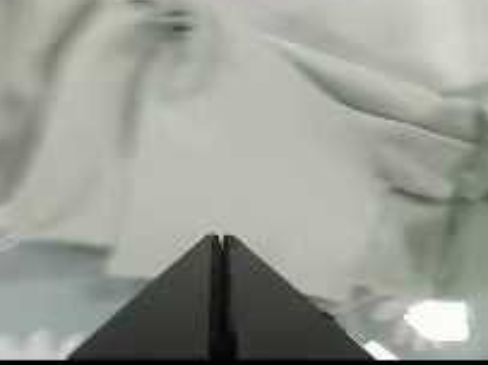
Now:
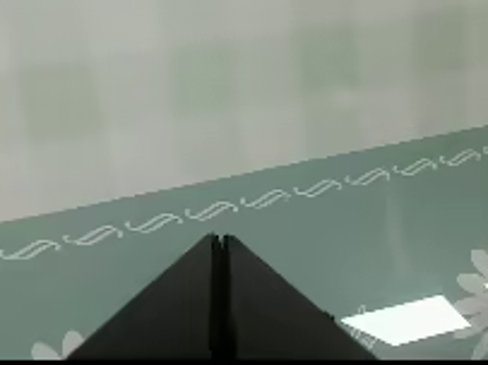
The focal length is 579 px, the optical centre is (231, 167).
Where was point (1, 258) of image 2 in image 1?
out of view
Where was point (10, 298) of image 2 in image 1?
out of view
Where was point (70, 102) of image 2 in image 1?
out of view
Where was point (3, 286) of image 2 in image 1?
out of view
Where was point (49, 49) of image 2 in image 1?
out of view
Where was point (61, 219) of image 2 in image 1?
out of view
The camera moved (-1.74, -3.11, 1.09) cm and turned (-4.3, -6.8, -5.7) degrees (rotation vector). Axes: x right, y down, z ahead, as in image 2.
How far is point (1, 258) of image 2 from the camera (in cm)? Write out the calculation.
Same point in image 1: out of view, so can't triangulate
Estimated depth ~ 31.5 cm
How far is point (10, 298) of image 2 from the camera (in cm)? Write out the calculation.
Same point in image 1: out of view, so can't triangulate
Estimated depth ~ 32.0 cm
